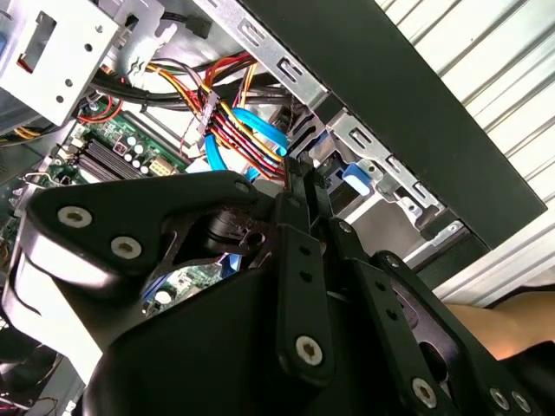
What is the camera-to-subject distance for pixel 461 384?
86 millimetres

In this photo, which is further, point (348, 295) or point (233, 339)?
point (348, 295)

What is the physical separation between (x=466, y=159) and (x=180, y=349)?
16.2 cm

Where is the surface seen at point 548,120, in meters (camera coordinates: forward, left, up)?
(0.337, -0.271, 0.086)

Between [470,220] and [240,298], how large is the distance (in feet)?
0.516

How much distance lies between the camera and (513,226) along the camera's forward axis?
7.38 inches

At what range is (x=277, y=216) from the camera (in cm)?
11.1

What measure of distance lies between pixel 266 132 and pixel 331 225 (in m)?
0.112

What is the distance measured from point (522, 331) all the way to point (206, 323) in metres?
0.527

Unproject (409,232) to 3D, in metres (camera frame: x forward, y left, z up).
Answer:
(0.235, -0.092, -0.018)

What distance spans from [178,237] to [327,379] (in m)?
0.056

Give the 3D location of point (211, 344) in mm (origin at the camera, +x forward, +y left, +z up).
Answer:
(65, 12, -26)

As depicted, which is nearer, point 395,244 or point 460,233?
point 460,233

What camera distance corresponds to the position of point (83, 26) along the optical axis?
14.8cm

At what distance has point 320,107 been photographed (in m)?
0.161

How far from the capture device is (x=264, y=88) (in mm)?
248

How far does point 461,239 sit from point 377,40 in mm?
119

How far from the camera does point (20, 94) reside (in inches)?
6.40

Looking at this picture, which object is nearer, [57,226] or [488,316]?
[57,226]

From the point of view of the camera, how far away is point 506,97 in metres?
0.327

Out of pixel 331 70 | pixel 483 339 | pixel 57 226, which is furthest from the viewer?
pixel 483 339

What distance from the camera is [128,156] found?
32.3cm

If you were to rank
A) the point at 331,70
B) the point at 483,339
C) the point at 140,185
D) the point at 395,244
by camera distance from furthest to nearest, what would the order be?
1. the point at 483,339
2. the point at 395,244
3. the point at 331,70
4. the point at 140,185
